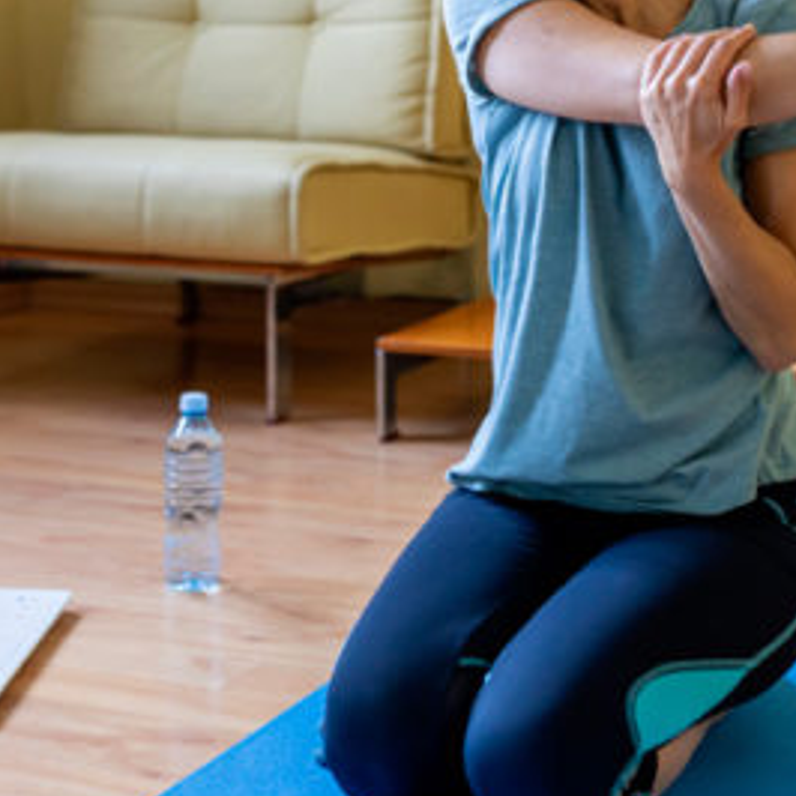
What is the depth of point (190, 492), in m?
2.77
